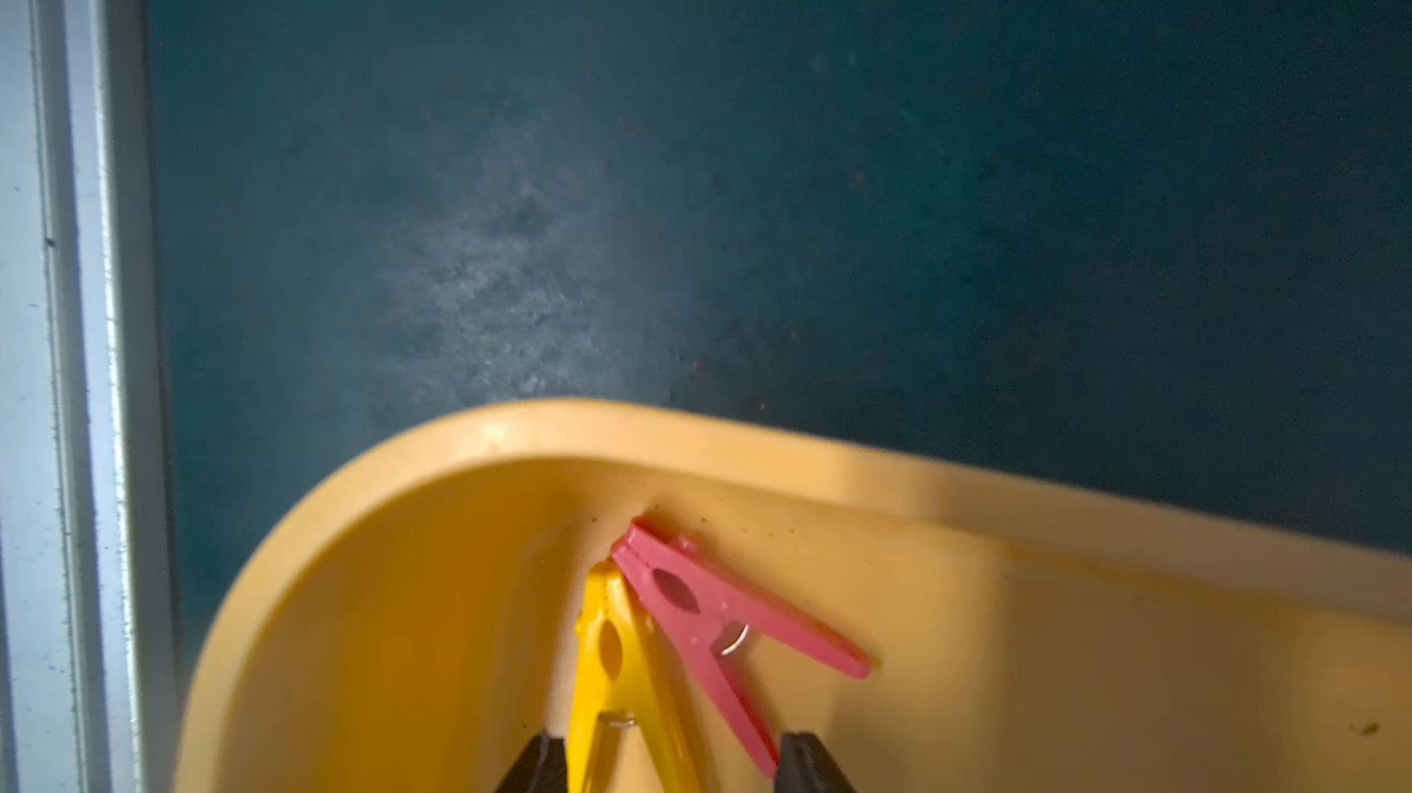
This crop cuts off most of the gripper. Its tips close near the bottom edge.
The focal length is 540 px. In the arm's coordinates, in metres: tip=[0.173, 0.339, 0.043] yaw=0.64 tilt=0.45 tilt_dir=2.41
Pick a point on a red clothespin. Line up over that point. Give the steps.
Red clothespin: pixel (716, 629)
Going straight down, the gripper lands at: (680, 699)
Offset right in the picture ≈ 0.008 m
Offset up in the picture ≈ 0.016 m
Picture right, in the arm's axes = (cos(yaw), sin(yaw)) = (cos(0.64), sin(0.64)) = (0.802, 0.597)
Picture up, in the arm's axes = (-sin(yaw), cos(yaw)) = (-0.597, 0.802)
Move = offset right * picture right + offset up * picture up = 0.008 * (0.802, 0.597) + 0.016 * (-0.597, 0.802) = (-0.003, 0.018) m
New position = tip + move = (0.173, 0.339) + (-0.003, 0.018) = (0.170, 0.357) m
Distance to move = sqrt((-0.003)^2 + 0.018^2) = 0.018 m
Already lined up (within 0.02 m)? 0.018 < 0.02, so yes
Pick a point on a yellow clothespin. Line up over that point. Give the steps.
Yellow clothespin: pixel (625, 696)
Going straight down, the gripper lands at: (680, 699)
Offset right in the picture ≈ -0.013 m
Offset up in the picture ≈ 0.001 m
Picture right, in the arm's axes = (cos(yaw), sin(yaw)) = (cos(0.64), sin(0.64)) = (0.802, 0.597)
Picture up, in the arm's axes = (-sin(yaw), cos(yaw)) = (-0.597, 0.802)
Move = offset right * picture right + offset up * picture up = -0.013 * (0.802, 0.597) + 0.001 * (-0.597, 0.802) = (-0.011, -0.007) m
New position = tip + move = (0.173, 0.339) + (-0.011, -0.007) = (0.162, 0.332) m
Distance to move = sqrt((-0.011)^2 + (-0.007)^2) = 0.013 m
Already lined up (within 0.02 m)? 0.013 < 0.02, so yes
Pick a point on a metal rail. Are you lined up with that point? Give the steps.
Metal rail: pixel (22, 496)
Going straight down, the gripper lands at: (680, 699)
Offset right in the picture ≈ -0.180 m
Offset up in the picture ≈ 0.042 m
Picture right, in the arm's axes = (cos(yaw), sin(yaw)) = (cos(0.64), sin(0.64)) = (0.802, 0.597)
Picture up, in the arm's axes = (-sin(yaw), cos(yaw)) = (-0.597, 0.802)
Move = offset right * picture right + offset up * picture up = -0.180 * (0.802, 0.597) + 0.042 * (-0.597, 0.802) = (-0.169, -0.074) m
New position = tip + move = (0.173, 0.339) + (-0.169, -0.074) = (0.004, 0.265) m
Distance to move = sqrt((-0.169)^2 + (-0.074)^2) = 0.184 m
Lined up (within 0.02 m)? 0.184 >= 0.02, so no
